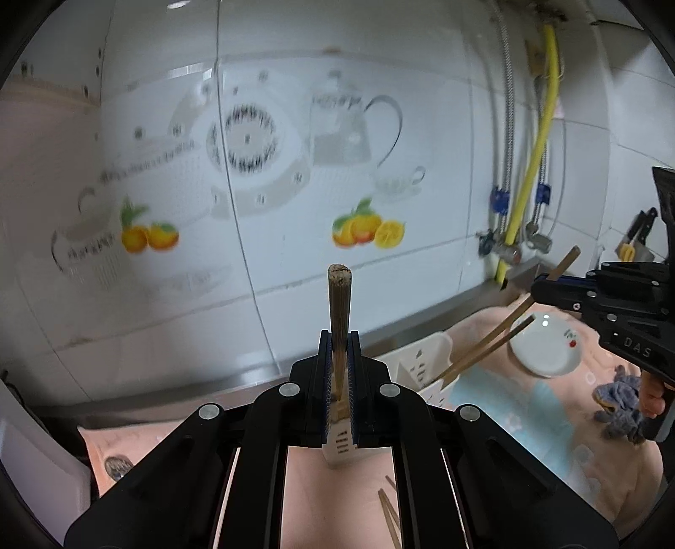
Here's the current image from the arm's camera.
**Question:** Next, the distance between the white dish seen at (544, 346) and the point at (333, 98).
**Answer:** 579 millimeters

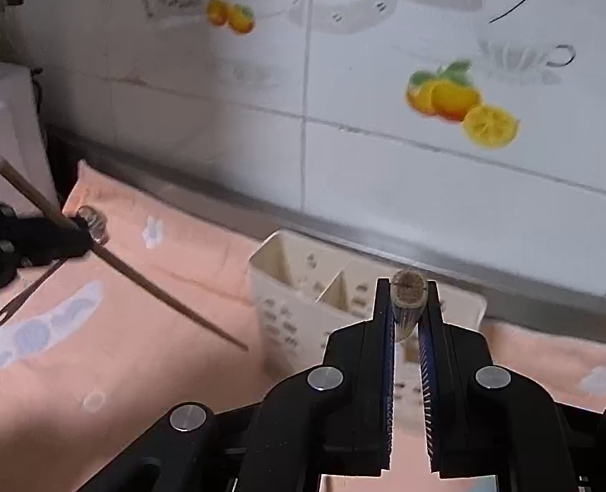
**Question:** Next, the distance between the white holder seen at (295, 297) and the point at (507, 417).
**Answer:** 286 millimeters

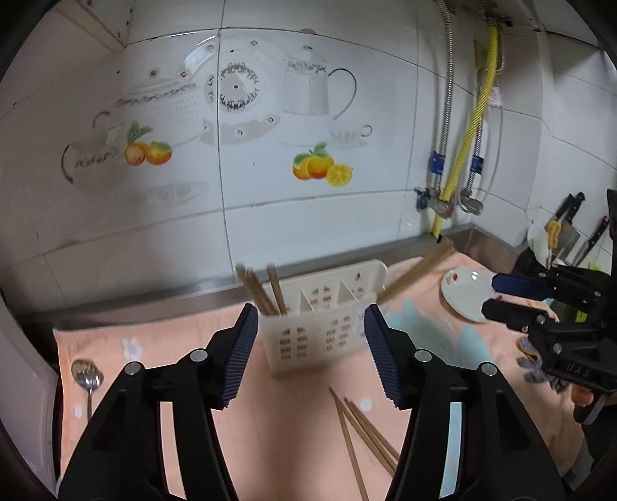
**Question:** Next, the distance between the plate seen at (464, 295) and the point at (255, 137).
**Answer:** 545 millimeters

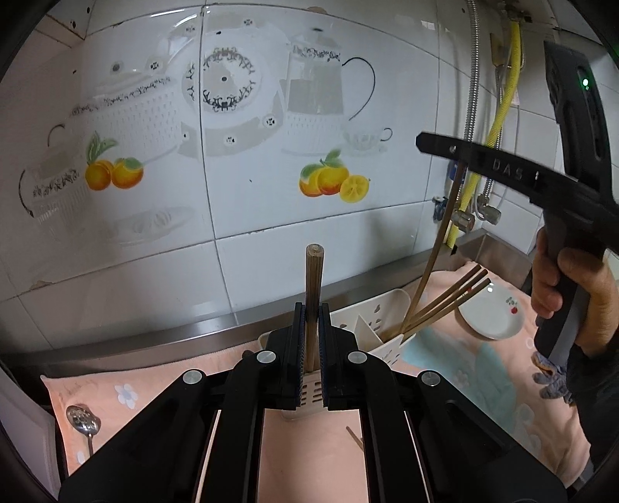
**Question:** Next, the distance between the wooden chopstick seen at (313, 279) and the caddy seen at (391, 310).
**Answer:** 242 millimeters

